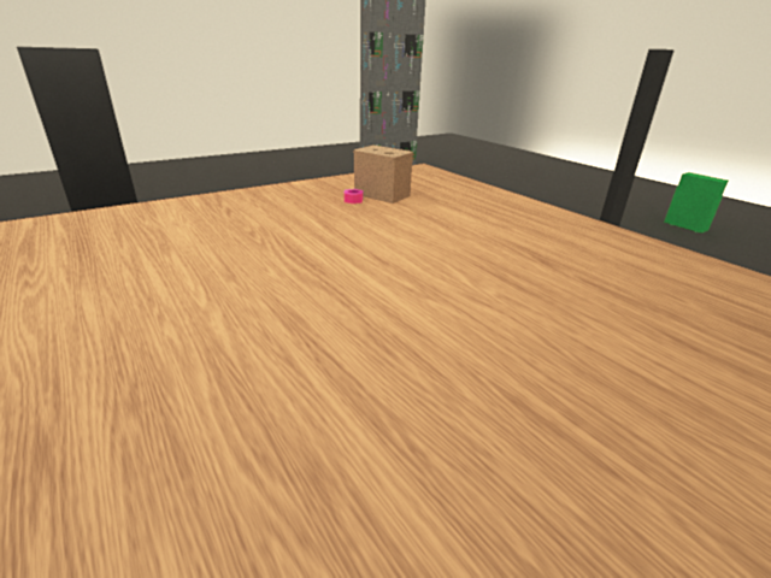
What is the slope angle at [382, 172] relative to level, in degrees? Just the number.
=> 90
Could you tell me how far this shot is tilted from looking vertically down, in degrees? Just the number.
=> 61
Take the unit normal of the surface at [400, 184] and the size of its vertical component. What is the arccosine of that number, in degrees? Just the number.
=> 90
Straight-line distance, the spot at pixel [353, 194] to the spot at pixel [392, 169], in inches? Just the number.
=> 3.0
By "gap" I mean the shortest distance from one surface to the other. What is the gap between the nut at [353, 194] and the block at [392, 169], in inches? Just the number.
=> 0.6
